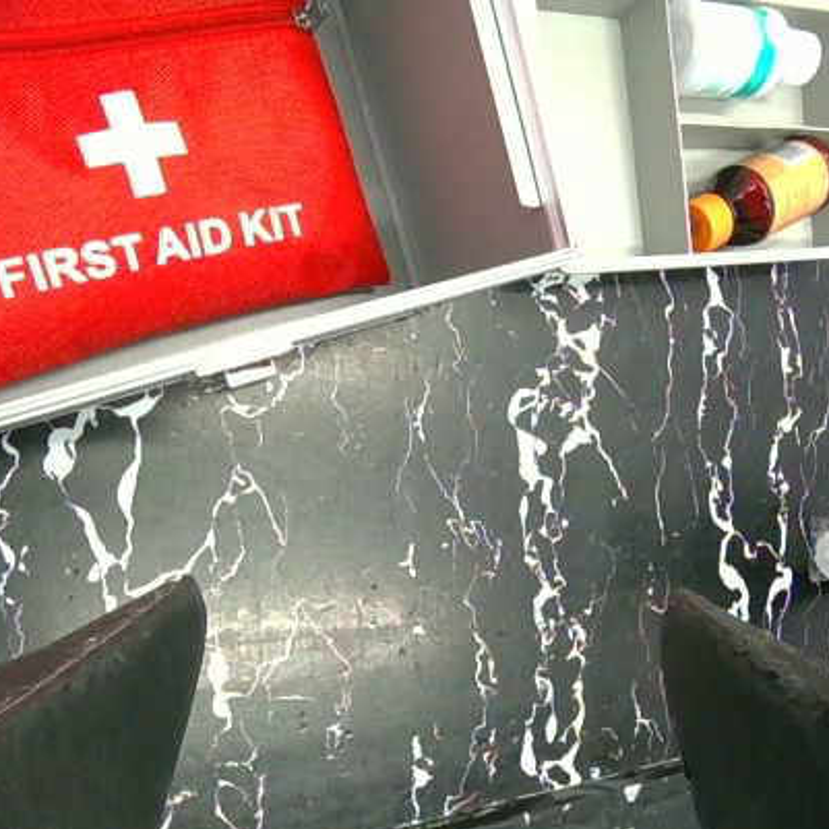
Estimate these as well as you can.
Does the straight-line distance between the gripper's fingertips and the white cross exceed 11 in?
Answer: no
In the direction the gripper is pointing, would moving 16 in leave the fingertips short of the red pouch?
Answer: no
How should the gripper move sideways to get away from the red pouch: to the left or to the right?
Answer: right
